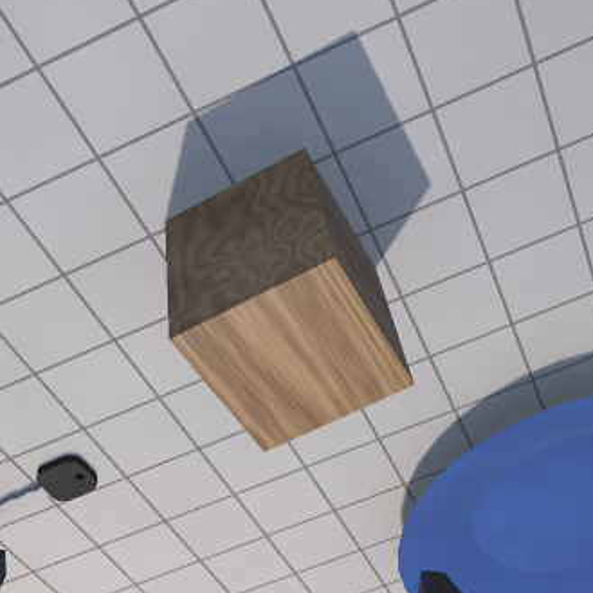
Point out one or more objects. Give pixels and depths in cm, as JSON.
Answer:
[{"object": "key", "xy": [53, 483], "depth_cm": 34.3}, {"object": "block", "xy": [280, 305], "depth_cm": 23.6}]

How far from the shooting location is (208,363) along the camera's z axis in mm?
245

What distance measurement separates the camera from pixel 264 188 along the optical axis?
0.268m

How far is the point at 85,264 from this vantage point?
288 millimetres

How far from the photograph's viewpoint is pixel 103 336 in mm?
307

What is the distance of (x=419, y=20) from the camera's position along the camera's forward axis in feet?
0.831

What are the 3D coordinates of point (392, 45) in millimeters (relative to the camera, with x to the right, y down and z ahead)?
(27, -70, 257)

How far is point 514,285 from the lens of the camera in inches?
12.48

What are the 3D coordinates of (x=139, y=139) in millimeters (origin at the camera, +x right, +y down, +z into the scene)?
(-45, -45, 264)

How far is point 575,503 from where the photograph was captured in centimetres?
39.1

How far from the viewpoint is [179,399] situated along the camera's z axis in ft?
1.082
